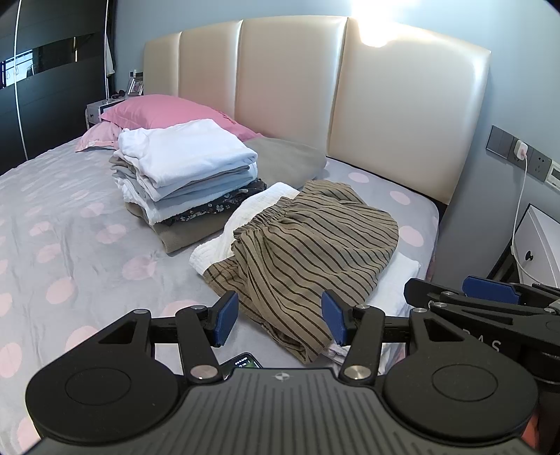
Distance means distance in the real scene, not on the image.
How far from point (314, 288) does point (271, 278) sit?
0.171ft

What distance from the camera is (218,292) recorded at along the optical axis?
0.31 metres

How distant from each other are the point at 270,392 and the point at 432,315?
0.07 metres

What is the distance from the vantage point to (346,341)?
9.8 centimetres

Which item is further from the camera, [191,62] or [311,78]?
[191,62]

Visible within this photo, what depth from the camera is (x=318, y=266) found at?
12.97 inches

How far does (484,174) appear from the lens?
663 mm

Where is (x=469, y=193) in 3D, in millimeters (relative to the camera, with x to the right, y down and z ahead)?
(645, -146, 724)

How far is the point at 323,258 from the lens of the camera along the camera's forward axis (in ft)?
1.09

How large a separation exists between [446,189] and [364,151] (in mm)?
308

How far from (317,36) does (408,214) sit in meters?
0.65

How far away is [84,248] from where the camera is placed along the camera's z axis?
42.9 cm

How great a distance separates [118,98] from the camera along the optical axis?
1.39m

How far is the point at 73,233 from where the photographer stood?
460mm

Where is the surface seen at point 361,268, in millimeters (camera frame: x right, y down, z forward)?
(107, 44, 339)

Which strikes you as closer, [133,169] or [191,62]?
[133,169]

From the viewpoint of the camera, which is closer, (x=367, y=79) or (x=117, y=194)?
(x=117, y=194)

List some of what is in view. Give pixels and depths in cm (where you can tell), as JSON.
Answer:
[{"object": "bed", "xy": [63, 224], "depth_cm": 48.0}, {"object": "grey pillow", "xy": [287, 162], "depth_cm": 68.8}, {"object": "phone", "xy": [245, 362]}, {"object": "pink pillow", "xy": [168, 112], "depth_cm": 81.1}]
